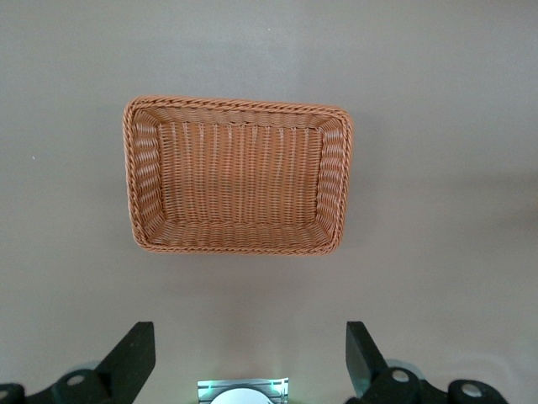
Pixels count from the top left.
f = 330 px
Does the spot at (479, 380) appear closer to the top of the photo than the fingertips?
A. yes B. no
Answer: B.
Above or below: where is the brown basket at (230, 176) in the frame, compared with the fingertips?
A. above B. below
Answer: A.
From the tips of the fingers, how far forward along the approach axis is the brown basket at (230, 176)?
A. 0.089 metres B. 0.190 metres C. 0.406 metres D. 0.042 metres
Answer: C.
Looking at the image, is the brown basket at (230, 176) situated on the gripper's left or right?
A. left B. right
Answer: A.
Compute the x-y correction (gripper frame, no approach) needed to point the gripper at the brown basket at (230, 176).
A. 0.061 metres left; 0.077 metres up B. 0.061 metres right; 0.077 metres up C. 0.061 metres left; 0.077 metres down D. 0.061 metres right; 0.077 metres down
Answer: A.
